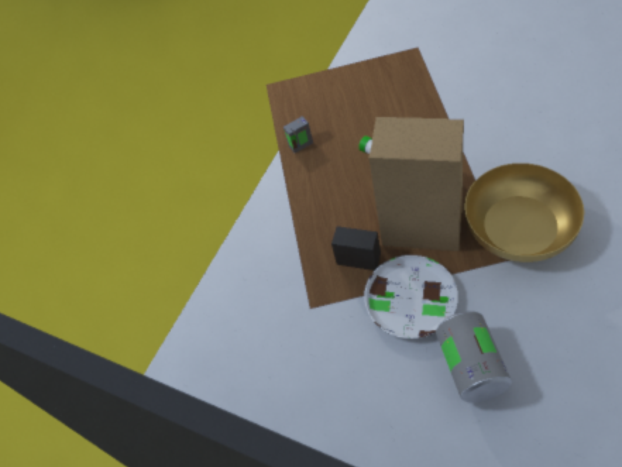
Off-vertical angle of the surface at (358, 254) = 2°
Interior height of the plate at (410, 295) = 1.4 cm
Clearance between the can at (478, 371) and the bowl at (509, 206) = 10.9 cm
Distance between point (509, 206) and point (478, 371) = 33.7 cm
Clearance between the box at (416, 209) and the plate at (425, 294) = 2.4 cm
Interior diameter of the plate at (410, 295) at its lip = 14.2 cm
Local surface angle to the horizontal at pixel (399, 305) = 0°
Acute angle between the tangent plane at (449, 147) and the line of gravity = 90°
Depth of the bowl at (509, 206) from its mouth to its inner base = 5.1 cm
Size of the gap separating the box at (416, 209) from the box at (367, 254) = 1.5 cm
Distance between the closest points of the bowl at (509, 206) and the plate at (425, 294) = 6.8 cm
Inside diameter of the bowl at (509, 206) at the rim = 18.1 cm
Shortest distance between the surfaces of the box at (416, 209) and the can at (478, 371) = 13.7 cm
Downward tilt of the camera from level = 55°
